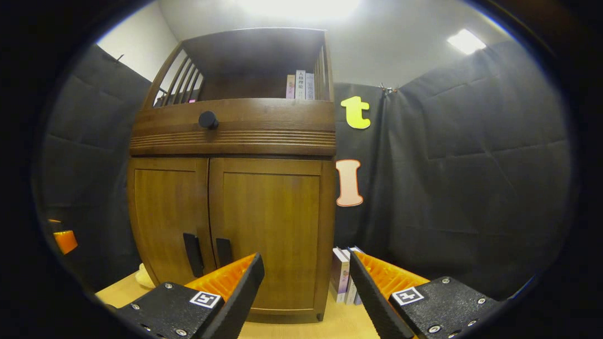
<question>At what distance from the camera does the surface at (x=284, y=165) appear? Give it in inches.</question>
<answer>Roughly 14.6 inches.</answer>
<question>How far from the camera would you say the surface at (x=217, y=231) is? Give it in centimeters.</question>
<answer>Roughly 34.8 centimeters.</answer>
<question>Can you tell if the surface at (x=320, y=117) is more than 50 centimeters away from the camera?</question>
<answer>No.</answer>
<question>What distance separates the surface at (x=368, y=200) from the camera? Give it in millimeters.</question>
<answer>Roughly 994 millimeters.</answer>
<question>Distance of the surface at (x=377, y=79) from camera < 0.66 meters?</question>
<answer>No.</answer>
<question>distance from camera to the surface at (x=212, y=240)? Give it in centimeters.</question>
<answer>Roughly 34.5 centimeters.</answer>
